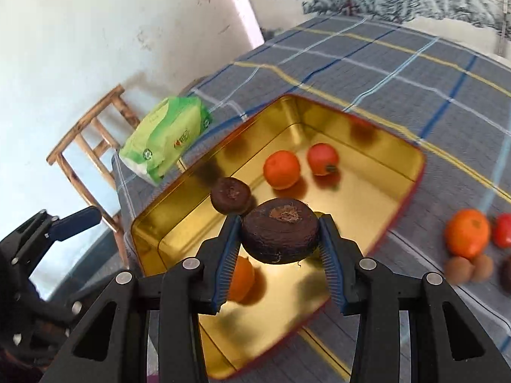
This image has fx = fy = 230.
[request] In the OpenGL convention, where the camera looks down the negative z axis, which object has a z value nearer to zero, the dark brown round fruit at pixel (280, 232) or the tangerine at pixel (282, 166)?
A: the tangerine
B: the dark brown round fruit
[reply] B
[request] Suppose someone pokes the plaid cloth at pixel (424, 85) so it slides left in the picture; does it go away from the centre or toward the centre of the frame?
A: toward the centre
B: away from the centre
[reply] A
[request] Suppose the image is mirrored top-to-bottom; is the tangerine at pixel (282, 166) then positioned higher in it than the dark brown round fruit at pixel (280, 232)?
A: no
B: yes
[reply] A
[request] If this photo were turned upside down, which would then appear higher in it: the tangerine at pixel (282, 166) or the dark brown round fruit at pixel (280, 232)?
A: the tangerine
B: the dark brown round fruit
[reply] B
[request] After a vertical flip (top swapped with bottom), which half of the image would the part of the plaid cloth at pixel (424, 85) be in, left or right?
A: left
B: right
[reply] B
